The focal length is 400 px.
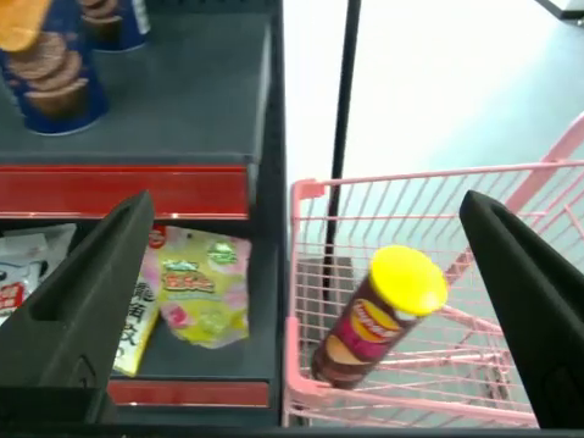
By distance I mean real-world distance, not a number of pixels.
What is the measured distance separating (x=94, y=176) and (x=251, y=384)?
0.415 m

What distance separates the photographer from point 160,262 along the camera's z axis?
54.3cm

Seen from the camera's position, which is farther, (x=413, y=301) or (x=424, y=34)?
(x=424, y=34)

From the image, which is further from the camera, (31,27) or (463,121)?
(463,121)

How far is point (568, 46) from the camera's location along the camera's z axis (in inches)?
97.74

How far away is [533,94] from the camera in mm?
2144

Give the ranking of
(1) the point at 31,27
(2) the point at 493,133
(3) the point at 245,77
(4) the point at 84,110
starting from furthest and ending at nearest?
(2) the point at 493,133, (3) the point at 245,77, (4) the point at 84,110, (1) the point at 31,27

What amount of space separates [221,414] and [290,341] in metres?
0.599

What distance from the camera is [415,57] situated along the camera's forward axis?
2.386 m

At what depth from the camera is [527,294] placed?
0.092m

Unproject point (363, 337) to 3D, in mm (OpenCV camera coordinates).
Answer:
(67, 113, 384)

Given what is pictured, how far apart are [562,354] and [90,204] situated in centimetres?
29.5

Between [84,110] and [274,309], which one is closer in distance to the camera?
[84,110]

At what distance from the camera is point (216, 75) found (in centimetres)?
37.3

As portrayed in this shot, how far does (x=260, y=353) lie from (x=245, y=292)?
0.422ft

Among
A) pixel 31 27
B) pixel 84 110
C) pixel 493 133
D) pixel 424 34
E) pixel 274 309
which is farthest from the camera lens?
pixel 424 34

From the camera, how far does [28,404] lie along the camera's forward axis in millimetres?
60

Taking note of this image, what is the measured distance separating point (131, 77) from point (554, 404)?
0.388m

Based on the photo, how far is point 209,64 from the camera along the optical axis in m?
0.388

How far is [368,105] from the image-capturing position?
2067 millimetres

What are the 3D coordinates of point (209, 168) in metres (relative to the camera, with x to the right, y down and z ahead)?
(-0.060, -0.035, 0.284)

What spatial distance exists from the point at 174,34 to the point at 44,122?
210 millimetres

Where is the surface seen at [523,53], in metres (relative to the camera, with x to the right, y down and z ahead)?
(1.368, -0.983, 2.440)
